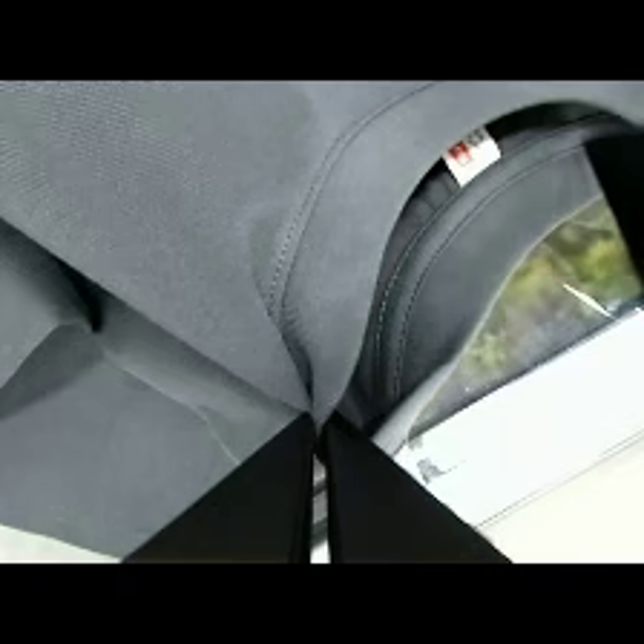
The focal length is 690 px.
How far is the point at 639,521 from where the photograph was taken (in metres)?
0.318
